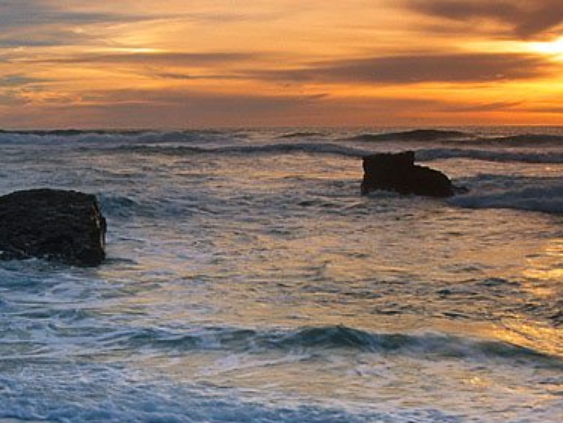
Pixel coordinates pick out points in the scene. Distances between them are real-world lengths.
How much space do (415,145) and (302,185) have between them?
70.1ft

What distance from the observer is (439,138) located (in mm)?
42592

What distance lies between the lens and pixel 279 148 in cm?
3254

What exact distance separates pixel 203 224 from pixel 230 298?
488 centimetres

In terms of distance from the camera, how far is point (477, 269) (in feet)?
24.3

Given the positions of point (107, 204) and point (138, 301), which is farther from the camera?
point (107, 204)

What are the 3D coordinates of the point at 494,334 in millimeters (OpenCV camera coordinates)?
(1389, 826, 4988)

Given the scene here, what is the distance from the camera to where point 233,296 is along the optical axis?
5.91m

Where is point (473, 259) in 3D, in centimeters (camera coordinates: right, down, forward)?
(200, 52, 803)

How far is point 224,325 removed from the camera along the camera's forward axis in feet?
16.3

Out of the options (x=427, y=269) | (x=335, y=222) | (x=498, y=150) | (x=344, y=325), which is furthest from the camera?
(x=498, y=150)

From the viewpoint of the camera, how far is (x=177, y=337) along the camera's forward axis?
467 centimetres

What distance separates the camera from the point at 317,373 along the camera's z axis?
407cm

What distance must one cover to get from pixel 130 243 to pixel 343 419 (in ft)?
19.2

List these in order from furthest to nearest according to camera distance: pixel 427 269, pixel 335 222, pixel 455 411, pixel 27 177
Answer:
pixel 27 177
pixel 335 222
pixel 427 269
pixel 455 411

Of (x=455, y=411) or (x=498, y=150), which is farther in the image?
(x=498, y=150)

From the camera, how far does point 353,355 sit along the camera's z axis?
445cm

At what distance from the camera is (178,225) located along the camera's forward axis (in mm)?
10464

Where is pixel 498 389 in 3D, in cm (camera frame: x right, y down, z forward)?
(112, 94, 392)

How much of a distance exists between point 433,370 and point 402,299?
5.65 ft

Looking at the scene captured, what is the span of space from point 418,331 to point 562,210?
32.1ft

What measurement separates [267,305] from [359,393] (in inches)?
75.7

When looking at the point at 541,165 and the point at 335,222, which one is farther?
the point at 541,165
